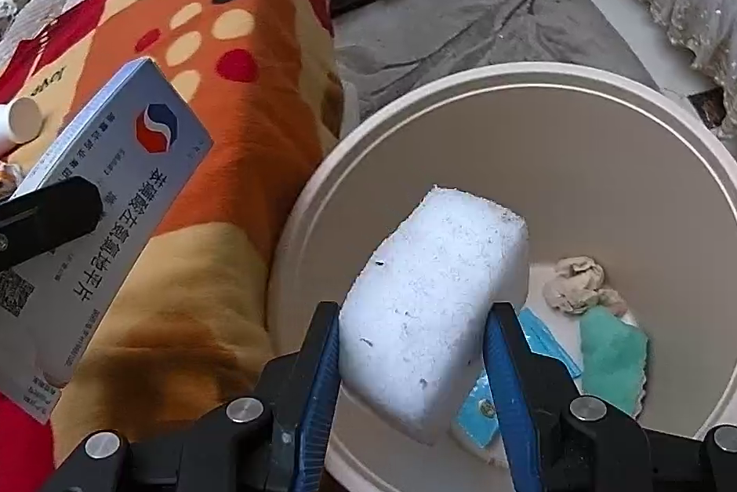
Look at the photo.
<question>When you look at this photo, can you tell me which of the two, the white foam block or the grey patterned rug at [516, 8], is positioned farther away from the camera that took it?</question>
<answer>the grey patterned rug</answer>
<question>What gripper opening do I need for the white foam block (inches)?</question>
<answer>1.3 inches</answer>
